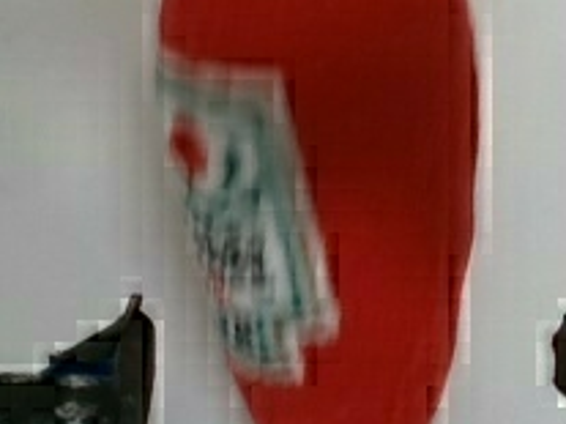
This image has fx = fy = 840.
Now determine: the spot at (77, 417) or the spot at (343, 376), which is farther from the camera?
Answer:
The spot at (343, 376).
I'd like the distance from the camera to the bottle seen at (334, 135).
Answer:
20 centimetres.
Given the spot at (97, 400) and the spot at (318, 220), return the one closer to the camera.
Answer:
The spot at (97, 400).
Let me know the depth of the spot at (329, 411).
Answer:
21 centimetres.
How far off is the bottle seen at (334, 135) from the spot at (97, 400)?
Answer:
11 centimetres.
